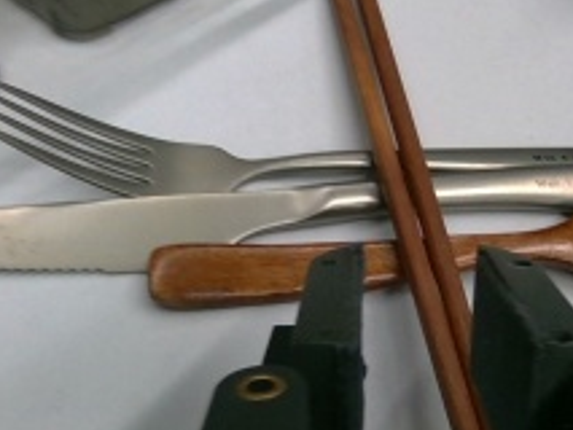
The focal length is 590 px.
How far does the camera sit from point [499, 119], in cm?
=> roughly 20 cm
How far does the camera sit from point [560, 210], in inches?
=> roughly 7 in
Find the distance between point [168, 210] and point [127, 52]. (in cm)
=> roughly 7 cm
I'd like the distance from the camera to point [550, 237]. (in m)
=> roughly 0.16 m
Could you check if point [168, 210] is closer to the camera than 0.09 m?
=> no
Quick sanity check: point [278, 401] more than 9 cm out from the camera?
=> no
